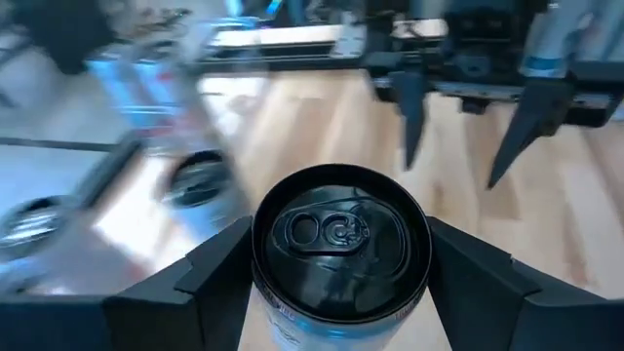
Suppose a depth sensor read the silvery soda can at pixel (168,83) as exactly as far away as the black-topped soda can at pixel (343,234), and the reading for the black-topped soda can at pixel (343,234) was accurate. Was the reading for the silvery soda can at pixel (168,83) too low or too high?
Too low
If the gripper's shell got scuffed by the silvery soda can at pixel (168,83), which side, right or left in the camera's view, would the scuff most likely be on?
Left
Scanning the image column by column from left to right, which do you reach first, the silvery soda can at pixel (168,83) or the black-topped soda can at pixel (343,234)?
The silvery soda can
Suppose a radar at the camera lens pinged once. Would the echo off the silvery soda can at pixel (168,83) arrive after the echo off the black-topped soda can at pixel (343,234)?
Yes
